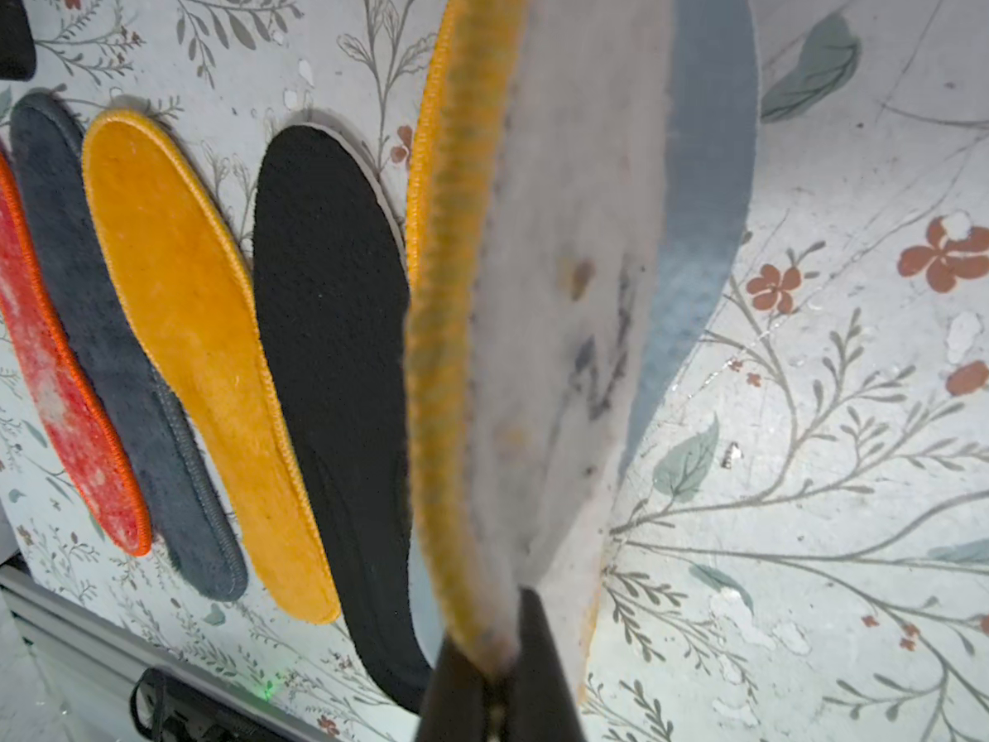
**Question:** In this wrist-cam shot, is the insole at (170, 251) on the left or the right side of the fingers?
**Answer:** left

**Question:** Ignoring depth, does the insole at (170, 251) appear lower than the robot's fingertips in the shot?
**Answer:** no

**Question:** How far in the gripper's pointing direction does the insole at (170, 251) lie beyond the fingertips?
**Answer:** roughly 16.5cm

